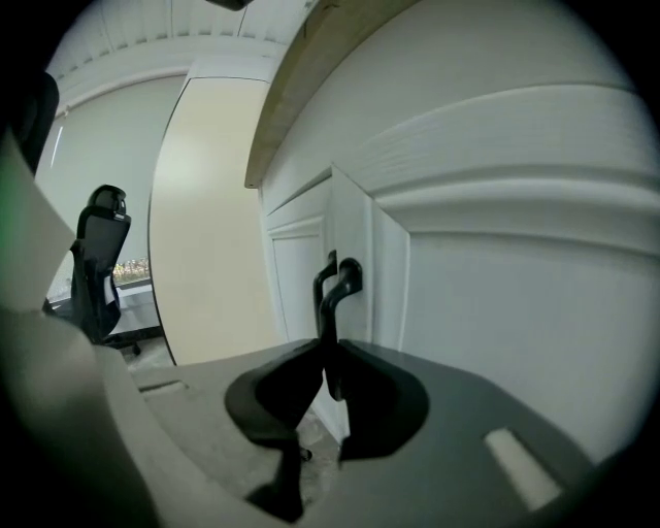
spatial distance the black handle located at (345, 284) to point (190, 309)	0.662 m
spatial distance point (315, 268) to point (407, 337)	0.099 m
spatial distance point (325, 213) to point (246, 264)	0.550 m
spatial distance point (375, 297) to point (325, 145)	0.124 m
